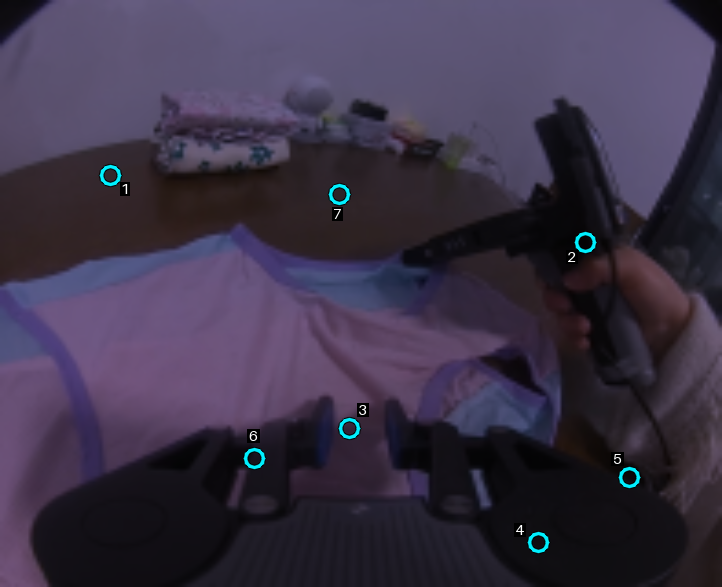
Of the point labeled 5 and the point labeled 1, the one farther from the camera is the point labeled 1.
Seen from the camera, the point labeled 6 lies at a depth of 8 cm.
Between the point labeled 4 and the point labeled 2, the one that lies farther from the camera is the point labeled 2.
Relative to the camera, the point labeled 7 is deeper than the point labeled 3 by 23 cm.
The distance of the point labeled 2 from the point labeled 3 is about 17 cm.
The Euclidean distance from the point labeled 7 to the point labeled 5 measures 44 cm.
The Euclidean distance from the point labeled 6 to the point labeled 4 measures 7 cm.
